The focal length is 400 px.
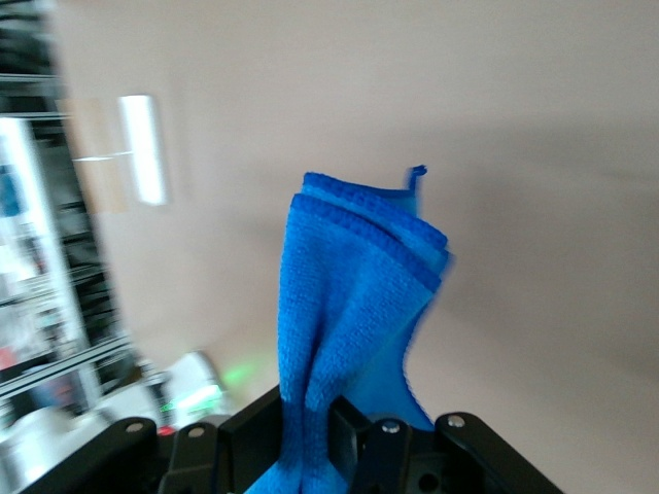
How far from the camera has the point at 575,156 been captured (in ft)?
1.086

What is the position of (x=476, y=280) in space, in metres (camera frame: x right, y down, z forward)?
(0.154, 0.034, 0.424)

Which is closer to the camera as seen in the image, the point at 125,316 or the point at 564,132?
the point at 564,132

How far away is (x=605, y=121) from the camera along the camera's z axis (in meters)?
0.310

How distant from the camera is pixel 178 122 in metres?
0.759

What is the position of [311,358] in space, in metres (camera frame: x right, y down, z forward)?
(-0.007, 0.039, 0.142)

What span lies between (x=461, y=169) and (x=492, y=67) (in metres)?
0.096

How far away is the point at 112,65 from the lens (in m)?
0.915

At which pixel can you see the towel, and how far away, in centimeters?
(355, 309), 13.9 centimeters

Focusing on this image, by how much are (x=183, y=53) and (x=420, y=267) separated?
709 mm

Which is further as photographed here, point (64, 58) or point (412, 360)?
point (64, 58)

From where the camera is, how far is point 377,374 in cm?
14.4

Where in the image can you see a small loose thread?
(416,174)

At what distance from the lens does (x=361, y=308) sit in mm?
138

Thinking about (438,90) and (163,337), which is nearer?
(438,90)

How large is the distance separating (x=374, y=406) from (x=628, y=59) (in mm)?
319

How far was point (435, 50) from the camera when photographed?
0.392 m

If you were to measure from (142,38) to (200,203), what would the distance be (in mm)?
344

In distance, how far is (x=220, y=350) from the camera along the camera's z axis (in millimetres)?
867
